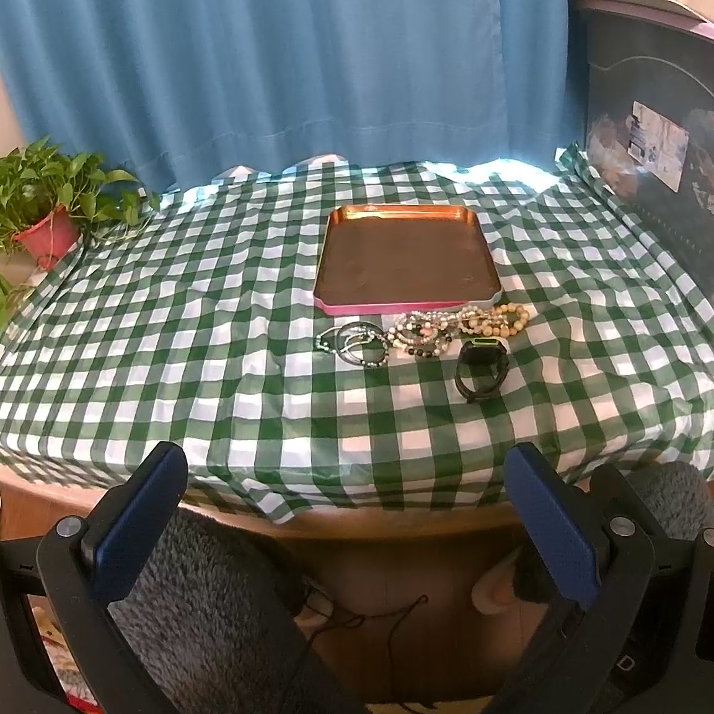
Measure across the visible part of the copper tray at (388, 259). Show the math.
Physical size ~ 26.5 cm
Opposite edges: (319, 262), (490, 253)
Apparent size = sqrt((490 - 319)**2 + (262 - 253)**2) = 171 px
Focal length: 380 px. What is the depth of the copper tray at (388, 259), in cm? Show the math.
Depth = focal length * physical size / apparent size = 380 * 26.5 / 171 = 58.9 cm
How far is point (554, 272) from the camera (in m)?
0.505
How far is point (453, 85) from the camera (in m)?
0.590
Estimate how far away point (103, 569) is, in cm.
5.8
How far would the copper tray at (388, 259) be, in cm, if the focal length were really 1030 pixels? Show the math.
Depth = focal length * physical size / apparent size = 1030 * 26.5 / 171 = 159.6 cm
